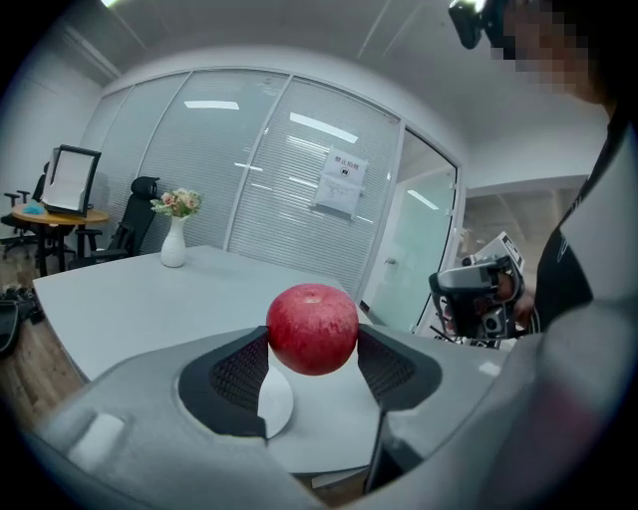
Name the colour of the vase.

The vase is white.

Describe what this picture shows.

A gripper holds a red apple above a white table in an office-like room, with a vase of flowers on the table and a person holding a device on the right.

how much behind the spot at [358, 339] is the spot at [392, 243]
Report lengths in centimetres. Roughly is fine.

183

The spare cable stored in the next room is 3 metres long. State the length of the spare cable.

The spare cable is 3 metres long.

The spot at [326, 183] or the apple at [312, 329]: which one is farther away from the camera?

spot at [326, 183]

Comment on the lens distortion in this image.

The image has strong fisheye distortion, with curved lines and dark corners.

